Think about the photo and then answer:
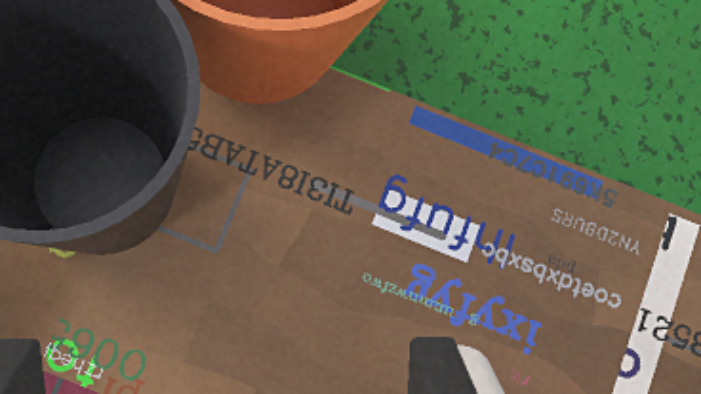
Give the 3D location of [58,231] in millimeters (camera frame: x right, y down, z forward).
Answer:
(-68, 8, 185)

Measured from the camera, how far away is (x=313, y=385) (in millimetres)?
288

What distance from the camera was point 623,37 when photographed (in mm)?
335

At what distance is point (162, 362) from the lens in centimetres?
28.1

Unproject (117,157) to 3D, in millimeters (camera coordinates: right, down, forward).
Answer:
(-84, -14, 289)

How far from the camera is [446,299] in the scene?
302mm

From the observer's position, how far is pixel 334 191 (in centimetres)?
30.4

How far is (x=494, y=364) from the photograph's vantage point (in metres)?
0.300

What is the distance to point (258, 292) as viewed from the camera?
0.292m

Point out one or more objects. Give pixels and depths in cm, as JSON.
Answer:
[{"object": "cup", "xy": [42, 98], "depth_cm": 26.3}]

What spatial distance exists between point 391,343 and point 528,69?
0.118 m

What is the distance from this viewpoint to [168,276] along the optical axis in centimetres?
28.8
